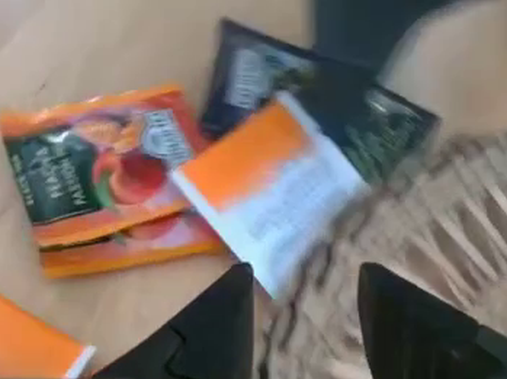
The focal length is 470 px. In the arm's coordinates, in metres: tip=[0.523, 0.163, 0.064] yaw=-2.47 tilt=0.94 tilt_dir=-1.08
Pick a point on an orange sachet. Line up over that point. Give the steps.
Orange sachet: pixel (102, 169)
Spot straight below the gripper: (243, 358)
Error right in the picture ~ -0.056 m
Error up in the picture ~ 0.065 m
Picture right, in the arm's axes = (cos(yaw), sin(yaw)) = (cos(-2.47), sin(-2.47)) = (-0.783, -0.622)
Picture up, in the arm's axes = (-sin(yaw), cos(yaw)) = (0.622, -0.783)
Move = error right * picture right + error up * picture up = -0.056 * (-0.783, -0.622) + 0.065 * (0.622, -0.783) = (0.084, -0.016) m
Target = tip + move = (0.523, 0.163) + (0.084, -0.016) = (0.607, 0.147) m
Distance to move = sqrt(0.084**2 + (-0.016)**2) = 0.086 m
Lined up to begin with (within 0.02 m)? 0.086 >= 0.02, so no
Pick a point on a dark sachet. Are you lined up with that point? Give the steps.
Dark sachet: pixel (254, 73)
Spot straight below the gripper: (243, 358)
Error right in the picture ~ 0.001 m
Error up in the picture ~ 0.126 m
Picture right, in the arm's axes = (cos(yaw), sin(yaw)) = (cos(-2.47), sin(-2.47)) = (-0.783, -0.622)
Picture up, in the arm's axes = (-sin(yaw), cos(yaw)) = (0.622, -0.783)
Move = error right * picture right + error up * picture up = 0.001 * (-0.783, -0.622) + 0.126 * (0.622, -0.783) = (0.078, -0.099) m
Target = tip + move = (0.523, 0.163) + (0.078, -0.099) = (0.601, 0.064) m
Distance to move = sqrt(0.078**2 + (-0.099)**2) = 0.126 m
Lined up (within 0.02 m)? 0.126 >= 0.02, so no
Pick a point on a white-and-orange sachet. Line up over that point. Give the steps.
White-and-orange sachet: pixel (276, 185)
Spot straight below the gripper: (243, 358)
Error right in the picture ~ 0.011 m
Error up in the picture ~ 0.069 m
Picture right, in the arm's axes = (cos(yaw), sin(yaw)) = (cos(-2.47), sin(-2.47)) = (-0.783, -0.622)
Picture up, in the arm's axes = (-sin(yaw), cos(yaw)) = (0.622, -0.783)
Move = error right * picture right + error up * picture up = 0.011 * (-0.783, -0.622) + 0.069 * (0.622, -0.783) = (0.034, -0.061) m
Target = tip + move = (0.523, 0.163) + (0.034, -0.061) = (0.557, 0.102) m
Distance to move = sqrt(0.034**2 + (-0.061)**2) = 0.070 m
Lined up to begin with (within 0.02 m)? 0.070 >= 0.02, so no
